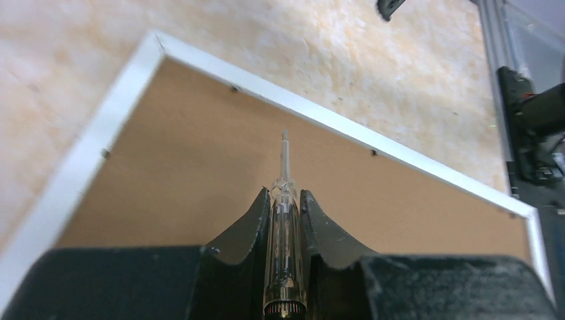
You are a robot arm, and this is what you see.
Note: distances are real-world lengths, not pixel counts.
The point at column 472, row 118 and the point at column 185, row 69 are 15 in apart.
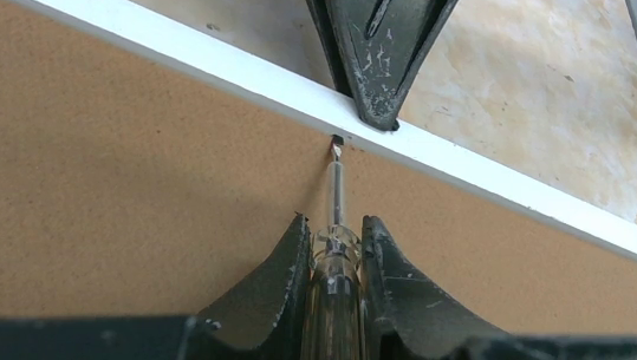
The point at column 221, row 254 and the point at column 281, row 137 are 2 in apart.
